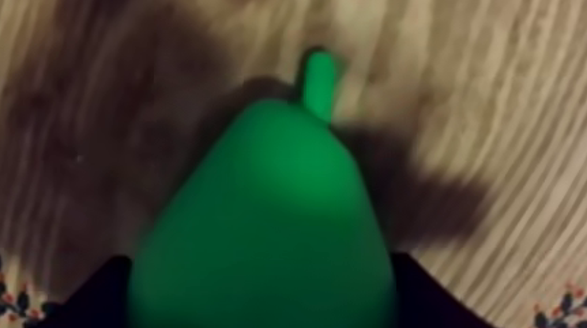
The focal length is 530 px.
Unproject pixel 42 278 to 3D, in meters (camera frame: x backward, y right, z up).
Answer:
(-0.147, -0.077, -0.035)

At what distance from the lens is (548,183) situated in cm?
14.3

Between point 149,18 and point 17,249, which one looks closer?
point 149,18

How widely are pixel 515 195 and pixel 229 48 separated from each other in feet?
0.296

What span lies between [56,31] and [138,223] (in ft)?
0.188

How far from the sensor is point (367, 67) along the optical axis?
13.0 cm

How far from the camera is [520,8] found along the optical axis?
12.4 centimetres

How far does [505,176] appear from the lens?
14.2cm

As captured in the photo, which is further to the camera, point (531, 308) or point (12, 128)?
point (531, 308)

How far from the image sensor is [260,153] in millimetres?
110

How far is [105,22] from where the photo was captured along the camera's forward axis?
122mm

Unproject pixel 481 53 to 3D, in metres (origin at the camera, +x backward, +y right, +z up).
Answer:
(-0.129, 0.048, 0.028)

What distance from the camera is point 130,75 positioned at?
0.128 m

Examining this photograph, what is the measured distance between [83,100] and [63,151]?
1.6 centimetres

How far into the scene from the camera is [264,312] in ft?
0.309

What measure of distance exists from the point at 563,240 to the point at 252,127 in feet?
0.337

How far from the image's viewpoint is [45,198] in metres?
0.138

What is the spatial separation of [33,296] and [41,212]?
0.030 metres

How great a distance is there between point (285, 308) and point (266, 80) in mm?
59

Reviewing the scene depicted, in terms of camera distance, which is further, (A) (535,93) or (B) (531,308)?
(B) (531,308)

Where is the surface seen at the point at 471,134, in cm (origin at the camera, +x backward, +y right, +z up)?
(-13.7, 4.8, 0.8)
